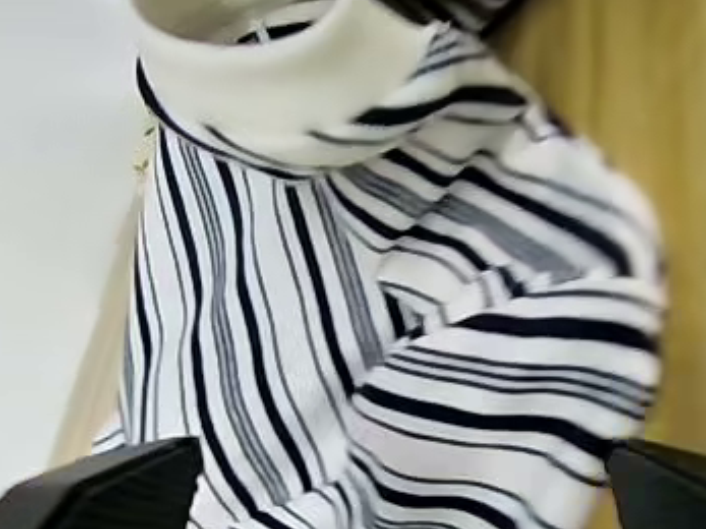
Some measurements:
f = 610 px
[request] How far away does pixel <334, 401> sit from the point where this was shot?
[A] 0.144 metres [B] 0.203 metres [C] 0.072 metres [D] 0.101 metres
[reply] B
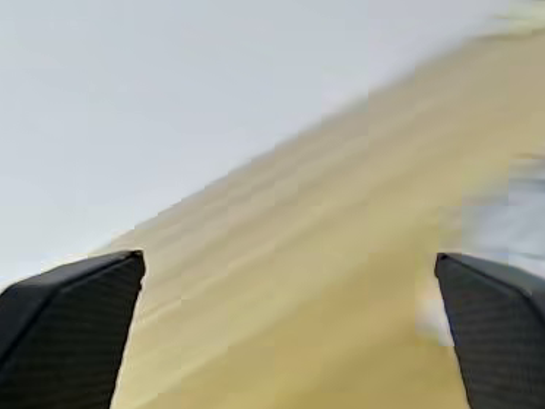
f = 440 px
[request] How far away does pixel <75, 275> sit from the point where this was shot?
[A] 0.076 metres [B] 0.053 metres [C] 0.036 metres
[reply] A
